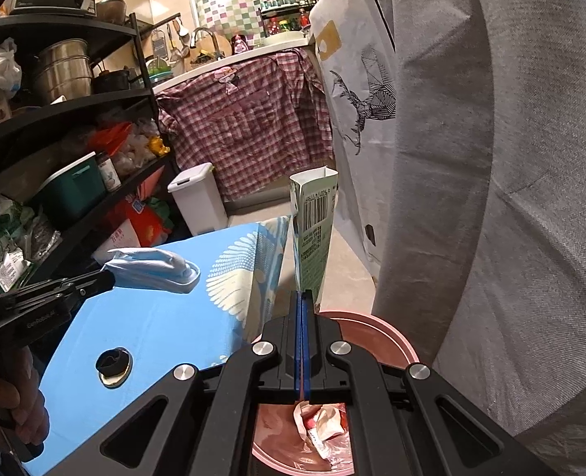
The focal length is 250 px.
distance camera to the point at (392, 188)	28.4 cm.
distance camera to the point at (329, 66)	41.6 cm.
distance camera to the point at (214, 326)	34.7 cm.
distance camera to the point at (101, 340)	35.5 cm.
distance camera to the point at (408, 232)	28.5 cm.
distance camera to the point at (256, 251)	51.1 cm.
